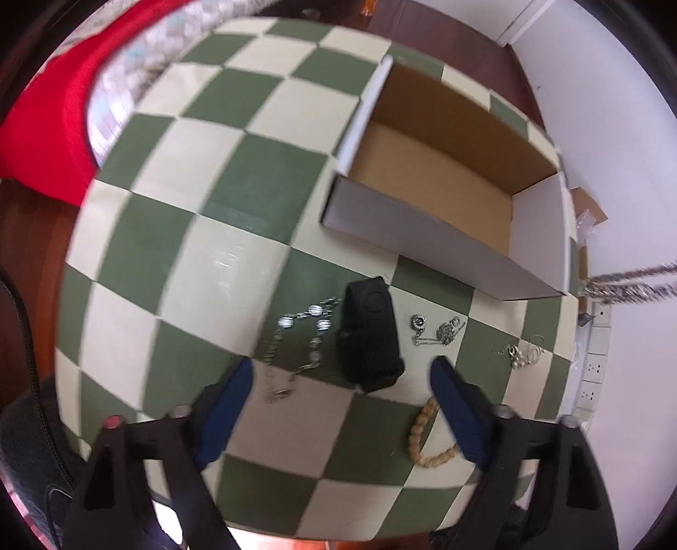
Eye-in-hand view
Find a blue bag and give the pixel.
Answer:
I don't see any blue bag in this image.
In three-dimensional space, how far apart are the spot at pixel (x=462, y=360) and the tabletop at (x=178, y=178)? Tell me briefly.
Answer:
roughly 10.3 inches
